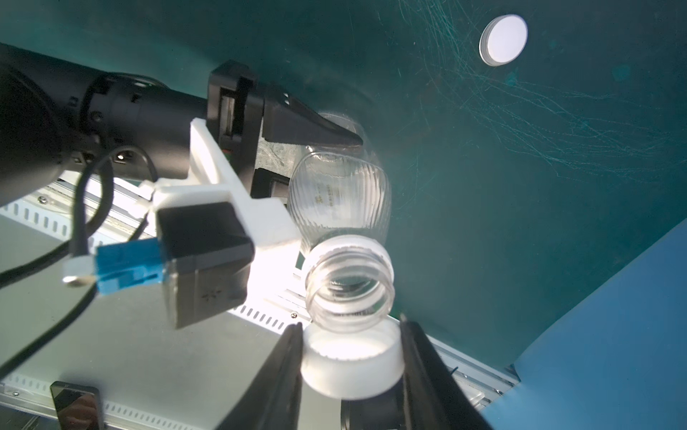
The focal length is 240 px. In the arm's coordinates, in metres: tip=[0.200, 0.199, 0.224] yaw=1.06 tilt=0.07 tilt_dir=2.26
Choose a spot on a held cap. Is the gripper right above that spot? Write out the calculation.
Held cap: pixel (351, 366)
Spot straight below the gripper: (345, 172)
Offset right in the picture ≈ -0.003 m
Offset up in the picture ≈ 0.010 m (measured parallel to the ground, though from here the point appears below the landing spot)
Picture right, in the arm's axes = (cos(yaw), sin(yaw)) = (cos(1.06), sin(1.06)) = (0.489, 0.872)
Picture up, in the arm's axes = (-sin(yaw), cos(yaw)) = (-0.872, 0.489)
Move = offset right × picture right + offset up × picture up = -0.003 × (0.489, 0.872) + 0.010 × (-0.872, 0.489) = (-0.010, 0.002) m
Target = tip + move = (0.200, 0.199) + (-0.010, 0.002) = (0.190, 0.201) m
Distance to move = √((-0.010)² + 0.002²) = 0.010 m
Lined up (within 0.02 m)? 0.010 < 0.02, so yes
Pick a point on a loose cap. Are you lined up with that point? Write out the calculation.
Loose cap: pixel (504, 38)
Spot straight below the gripper: (345, 172)
Offset right in the picture ≈ 0.156 m
Offset up in the picture ≈ 0.130 m
Picture right, in the arm's axes = (cos(yaw), sin(yaw)) = (cos(1.06), sin(1.06)) = (0.489, 0.872)
Picture up, in the arm's axes = (-sin(yaw), cos(yaw)) = (-0.872, 0.489)
Move = offset right × picture right + offset up × picture up = 0.156 × (0.489, 0.872) + 0.130 × (-0.872, 0.489) = (-0.037, 0.200) m
Target = tip + move = (0.200, 0.199) + (-0.037, 0.200) = (0.163, 0.399) m
Distance to move = √((-0.037)² + 0.200²) = 0.203 m
Lined up (within 0.02 m)? 0.203 ≥ 0.02, so no
